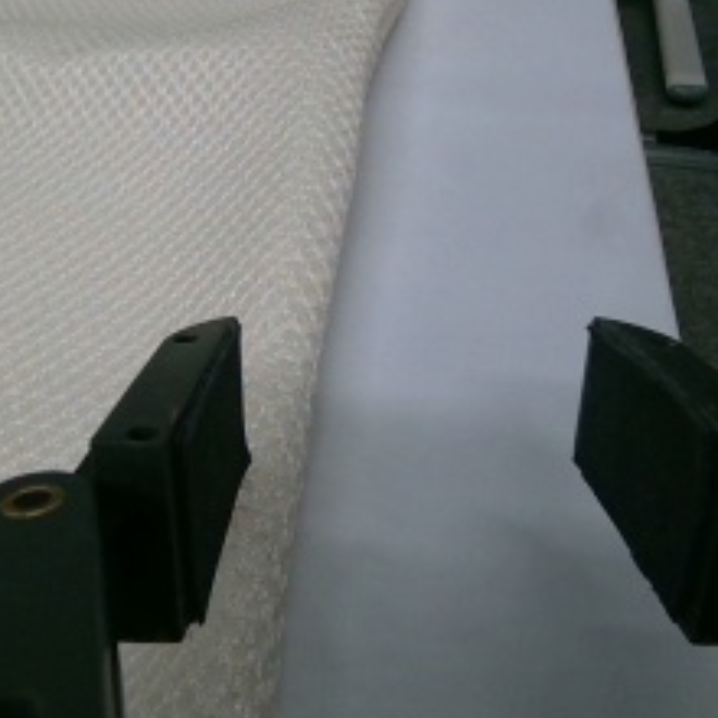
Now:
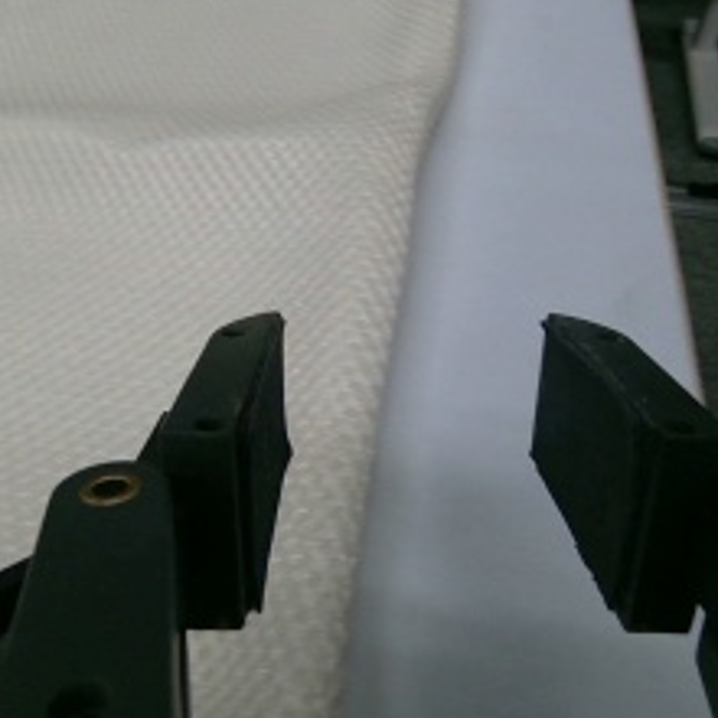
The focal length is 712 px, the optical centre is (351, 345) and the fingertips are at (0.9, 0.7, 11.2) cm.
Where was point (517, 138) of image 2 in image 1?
[476, 49]
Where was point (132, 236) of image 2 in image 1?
[53, 157]
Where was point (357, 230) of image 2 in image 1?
[299, 141]
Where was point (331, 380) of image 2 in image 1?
[269, 300]
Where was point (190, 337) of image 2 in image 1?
[116, 265]
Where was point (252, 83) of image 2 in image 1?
out of view
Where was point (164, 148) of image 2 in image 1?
[88, 61]
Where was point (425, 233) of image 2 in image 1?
[376, 149]
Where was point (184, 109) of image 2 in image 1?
[111, 20]
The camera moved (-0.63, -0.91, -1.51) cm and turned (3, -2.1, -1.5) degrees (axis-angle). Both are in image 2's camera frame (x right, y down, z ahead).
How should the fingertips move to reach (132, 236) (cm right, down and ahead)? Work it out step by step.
Same point in image 1: (53, 157)
Lens distortion: small
Without the rotation = (53, 157) rotated by (-3, 2.1, 1.5) degrees = (91, 192)
Disparity in y = 192 - 236 = -44 px
Pixels from centre = 192 - 345 = -153 px
Depth = (focal length × move down - pixels from centre × move ahead) / disparity = (712 × (-0.91) - (-153) × (-1.51)) / (-44) = (-647.92 - 231.03) / (-44) = -878.95 / (-44) = 20.0 cm
Right of the camera = (x - centre x) × depth / focal length = (132 - 351) × 20.0 / 712 = -6.2 cm
Down from the camera = (y - centre y) × depth / focal length = (236 - 345) × 20.0 / 712 = -3.1 cm
Offset = (right, down, depth) - fingertips = (-6.2, -3.1, 20.0) - (0.9, 0.7, 11.2) = (-7.1, -3.8, 8.8) cm
Between the fingers? no
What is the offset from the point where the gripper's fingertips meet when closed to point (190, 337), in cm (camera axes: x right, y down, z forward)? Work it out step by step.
Same point in image 1: (116, 265)
Lens distortion: small
Without the rotation = (116, 265) rotated by (-3, 2.1, 1.5) degrees = (147, 298)
Disparity in x = 147 - 190 = -43 px
Pixels from centre = 147 - 351 = -204 px
Depth = (focal length × move right - pixels from centre × move ahead) / disparity = (712 × (-0.63) - (-204) × (-1.51)) / (-43) = (-448.56 - 308.04) / (-43) = -756.6 / (-43) = 17.6 cm
Right of the camera = (x - centre x) × depth / focal length = (190 - 351) × 17.6 / 712 = -4.0 cm
Down from the camera = (y - centre y) × depth / focal length = (337 - 345) × 17.6 / 712 = -0.2 cm
Offset = (right, down, depth) - fingertips = (-4.0, -0.2, 17.6) - (0.9, 0.7, 11.2) = (-4.9, -0.9, 6.4) cm
Between the fingers? no
